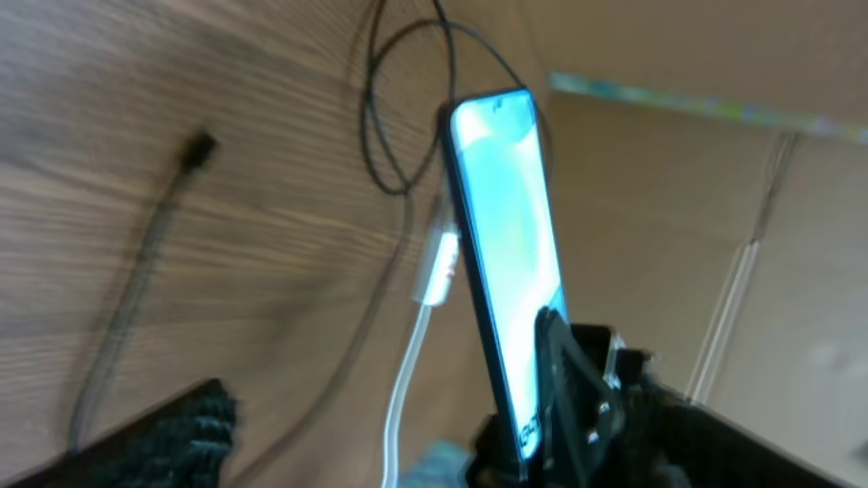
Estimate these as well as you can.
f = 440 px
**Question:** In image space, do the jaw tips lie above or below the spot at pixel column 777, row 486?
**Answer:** above

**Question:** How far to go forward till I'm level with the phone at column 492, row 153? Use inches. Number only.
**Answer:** 4.0

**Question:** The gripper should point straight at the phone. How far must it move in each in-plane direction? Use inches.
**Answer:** right 0.9, up 1.1

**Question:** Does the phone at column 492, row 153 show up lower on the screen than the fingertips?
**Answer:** no

